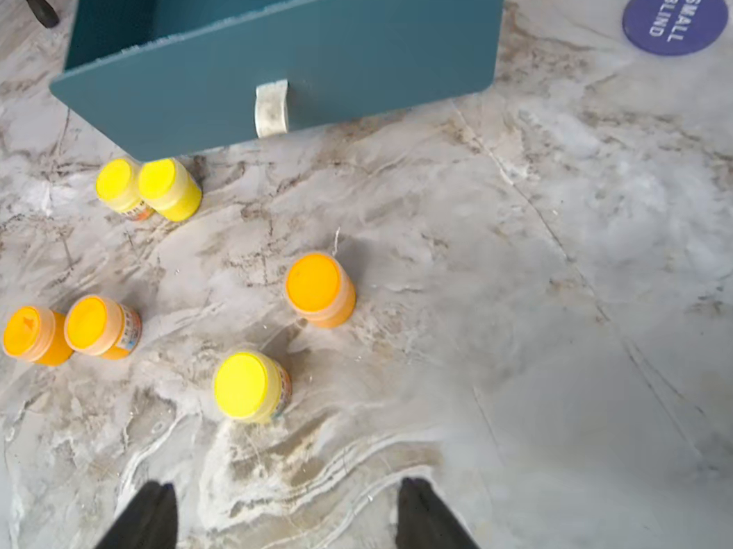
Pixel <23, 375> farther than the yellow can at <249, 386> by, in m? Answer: 0.062 m
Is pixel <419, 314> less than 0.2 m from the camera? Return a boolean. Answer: false
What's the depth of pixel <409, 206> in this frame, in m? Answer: 0.286 m
